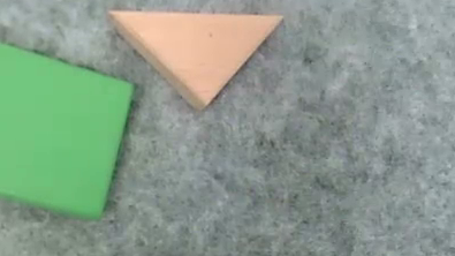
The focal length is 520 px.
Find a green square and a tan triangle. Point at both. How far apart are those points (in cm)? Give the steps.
Green square: at (42, 136), depth ≈ 12.0 cm
Tan triangle: at (198, 50), depth ≈ 13.3 cm
Offset in the image plane ≈ 4.3 cm
Depth offset = 13.3 - 12.0 = 1.3 cm
Distance = √(offset in the image plane² + depth offset²) = √(4.3² + 1.3²) = 4.5 cm
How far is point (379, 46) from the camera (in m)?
0.155
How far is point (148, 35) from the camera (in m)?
0.130
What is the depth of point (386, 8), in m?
0.157
